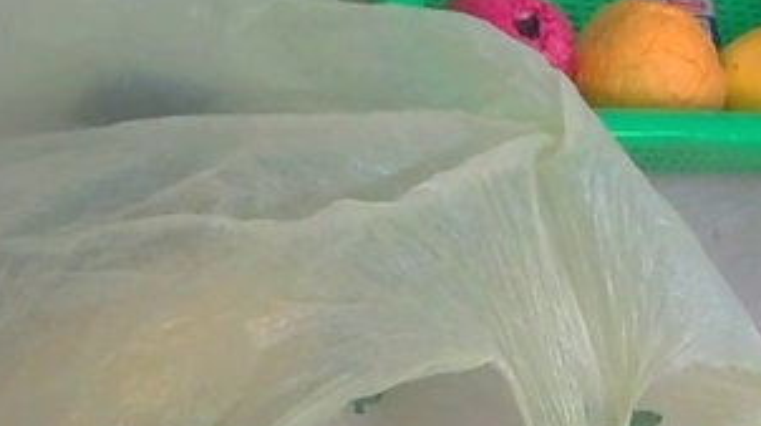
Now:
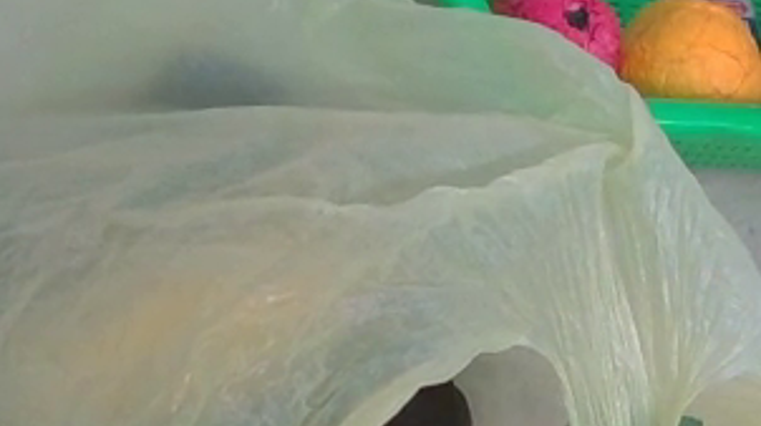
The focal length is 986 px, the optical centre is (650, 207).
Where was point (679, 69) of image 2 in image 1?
[634, 75]
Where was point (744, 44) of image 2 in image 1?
[701, 46]
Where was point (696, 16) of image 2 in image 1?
[652, 19]
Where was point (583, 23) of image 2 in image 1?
[534, 32]
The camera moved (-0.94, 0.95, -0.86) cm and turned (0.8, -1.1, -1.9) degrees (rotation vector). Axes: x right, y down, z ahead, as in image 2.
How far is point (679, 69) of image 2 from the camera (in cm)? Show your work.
Match in image 1: (634, 75)
Lens distortion: small
Corrected for the turn = (634, 75) rotated by (-0.8, 1.1, 1.9) degrees = (657, 89)
Disparity in x = 657 - 679 = -22 px
Pixels from centre = 657 - 650 = 7 px
Depth = (focal length · move right - pixels from centre · move ahead) / disparity = (986 · (-0.94) - 7 · (-0.86)) / (-22) = (-926.84 - (-6.02)) / (-22) = -920.82 / (-22) = 41.9 cm
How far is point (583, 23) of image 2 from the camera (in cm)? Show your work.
Match in image 1: (534, 32)
Lens distortion: small
Corrected for the turn = (534, 32) rotated by (-0.8, 1.1, 1.9) degrees = (559, 43)
Disparity in x = 559 - 583 = -24 px
Pixels from centre = 559 - 650 = -91 px
Depth = (focal length · move right - pixels from centre · move ahead) / disparity = (986 · (-0.94) - (-91) · (-0.86)) / (-24) = (-926.84 - 78.26) / (-24) = -1005.1 / (-24) = 41.9 cm
